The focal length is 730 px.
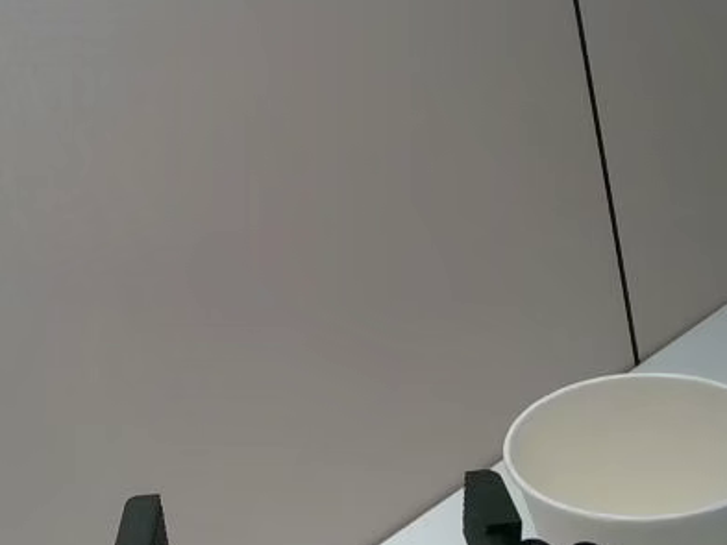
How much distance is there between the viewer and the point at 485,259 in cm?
42.8

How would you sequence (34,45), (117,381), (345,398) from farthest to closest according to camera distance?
(345,398) > (117,381) > (34,45)

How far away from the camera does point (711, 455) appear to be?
27.9cm

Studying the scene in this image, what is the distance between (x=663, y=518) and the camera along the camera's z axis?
231 millimetres

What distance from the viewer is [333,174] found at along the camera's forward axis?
363 millimetres

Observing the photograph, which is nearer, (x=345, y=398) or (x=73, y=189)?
(x=73, y=189)

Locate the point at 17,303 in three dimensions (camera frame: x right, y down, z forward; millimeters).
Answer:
(-140, 13, 282)

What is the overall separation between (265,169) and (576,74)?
0.219 metres

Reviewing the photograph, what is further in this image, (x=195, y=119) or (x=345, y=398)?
(x=345, y=398)

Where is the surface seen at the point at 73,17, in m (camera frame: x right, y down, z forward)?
(-0.117, -0.103, 0.282)

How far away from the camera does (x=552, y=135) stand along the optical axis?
44.7cm

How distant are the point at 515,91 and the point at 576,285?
13.0 centimetres

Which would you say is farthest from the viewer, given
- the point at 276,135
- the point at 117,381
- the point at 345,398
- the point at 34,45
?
the point at 345,398

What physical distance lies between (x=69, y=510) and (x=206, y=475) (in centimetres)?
6.4

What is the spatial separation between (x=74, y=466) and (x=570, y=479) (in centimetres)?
20.3

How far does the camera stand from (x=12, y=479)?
28.8cm

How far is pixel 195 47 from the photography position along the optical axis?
313 millimetres

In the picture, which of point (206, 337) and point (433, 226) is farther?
point (433, 226)

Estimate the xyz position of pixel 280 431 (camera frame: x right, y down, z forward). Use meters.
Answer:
(-0.042, 0.079, 0.361)

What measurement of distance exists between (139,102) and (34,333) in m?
0.107

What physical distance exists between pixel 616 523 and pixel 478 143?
0.771 feet

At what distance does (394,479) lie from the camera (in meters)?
0.407

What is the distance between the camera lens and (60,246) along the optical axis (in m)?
0.289
